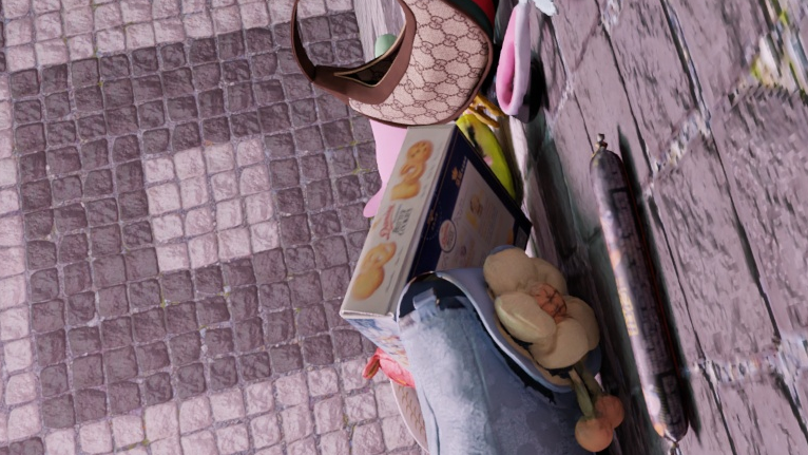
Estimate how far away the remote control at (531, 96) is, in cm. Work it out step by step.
Edge pixels: (481, 97), (541, 62)
Actual size across the line of sight ≈ 4.9 cm
Apparent size = √((541 − 481)² + (97 − 62)²) = 69 px
Focal length ≈ 970 px
Depth = focal length × actual size ÷ apparent size = 970 × 4.9 ÷ 69 = 68.9 cm
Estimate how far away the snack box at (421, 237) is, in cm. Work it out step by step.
Edge pixels: (488, 167), (341, 317)
Actual size across the line of sight ≈ 14.5 cm
Apparent size = √((488 − 341)² + (317 − 167)²) = 210 px
Depth = focal length × actual size ÷ apparent size = 970 × 14.5 ÷ 210 = 67.0 cm
